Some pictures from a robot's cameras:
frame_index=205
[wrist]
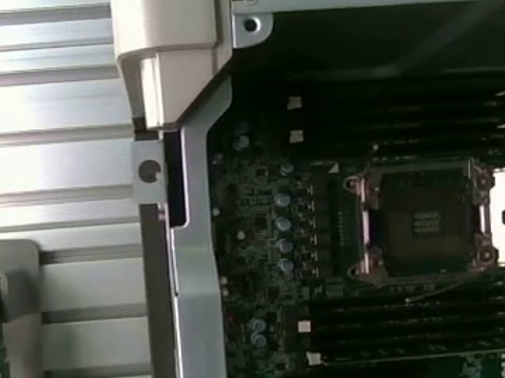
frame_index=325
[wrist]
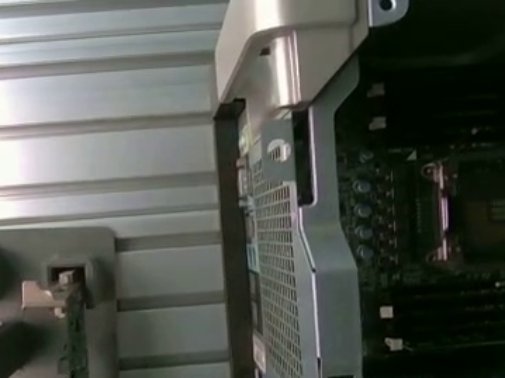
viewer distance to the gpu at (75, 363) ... 280 millimeters
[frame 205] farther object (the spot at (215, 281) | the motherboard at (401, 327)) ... The motherboard at (401, 327)
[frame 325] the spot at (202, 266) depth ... 364 millimeters
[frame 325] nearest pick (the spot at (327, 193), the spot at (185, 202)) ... The spot at (327, 193)
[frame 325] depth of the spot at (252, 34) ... 217 millimeters
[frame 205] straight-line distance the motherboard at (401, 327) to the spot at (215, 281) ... 198 millimeters
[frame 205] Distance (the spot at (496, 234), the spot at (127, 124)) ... 244 millimeters
